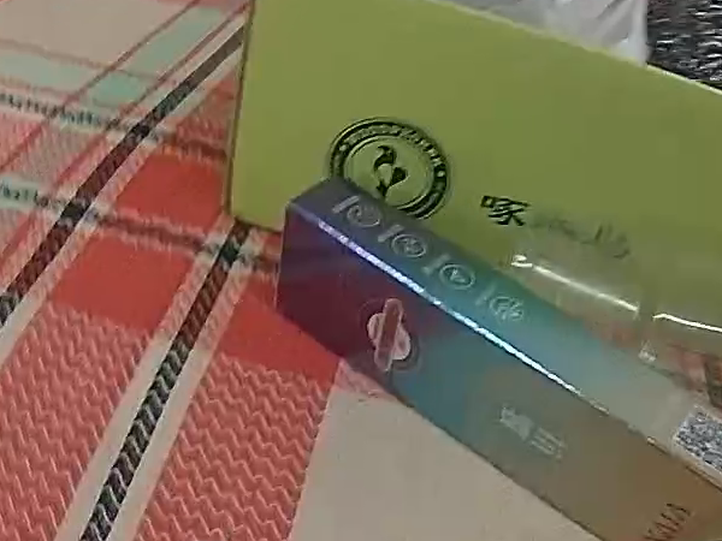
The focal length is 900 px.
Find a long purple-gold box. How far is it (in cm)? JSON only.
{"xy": [570, 415], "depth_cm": 20.3}
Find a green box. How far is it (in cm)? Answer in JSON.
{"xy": [377, 52], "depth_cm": 22.6}
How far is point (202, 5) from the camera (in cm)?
38.6
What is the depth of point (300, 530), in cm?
19.6
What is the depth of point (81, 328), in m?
0.221
